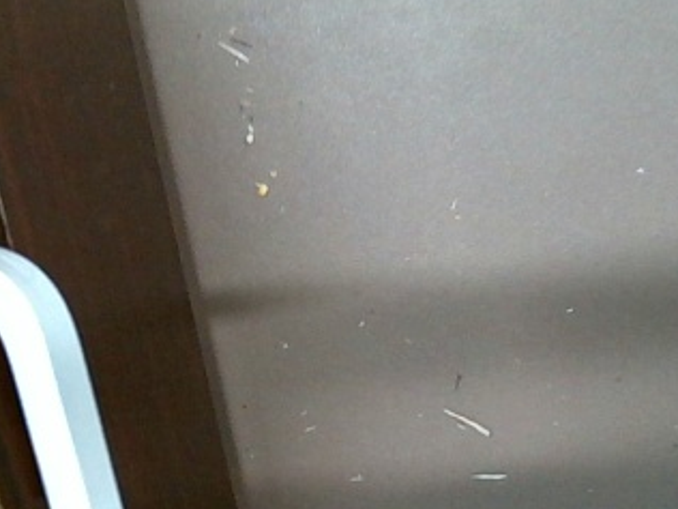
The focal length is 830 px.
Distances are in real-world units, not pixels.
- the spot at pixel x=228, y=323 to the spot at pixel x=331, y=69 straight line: 92 millimeters
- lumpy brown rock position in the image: Can't see any lumpy brown rock
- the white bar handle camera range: 135 millimeters
